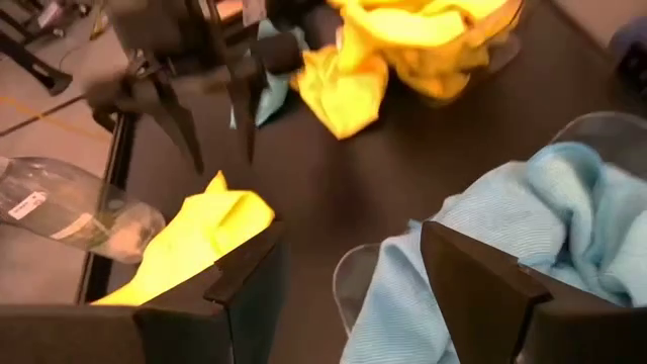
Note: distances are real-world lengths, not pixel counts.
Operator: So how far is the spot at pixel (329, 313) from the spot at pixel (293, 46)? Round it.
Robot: 26 centimetres
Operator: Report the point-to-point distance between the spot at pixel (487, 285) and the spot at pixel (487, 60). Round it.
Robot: 42 centimetres
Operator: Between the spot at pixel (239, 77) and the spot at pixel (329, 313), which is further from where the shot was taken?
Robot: The spot at pixel (329, 313)
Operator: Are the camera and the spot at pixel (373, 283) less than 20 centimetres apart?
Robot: No
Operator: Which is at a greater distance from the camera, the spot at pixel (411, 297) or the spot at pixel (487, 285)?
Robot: The spot at pixel (411, 297)
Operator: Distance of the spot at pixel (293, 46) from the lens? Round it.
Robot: 28 centimetres
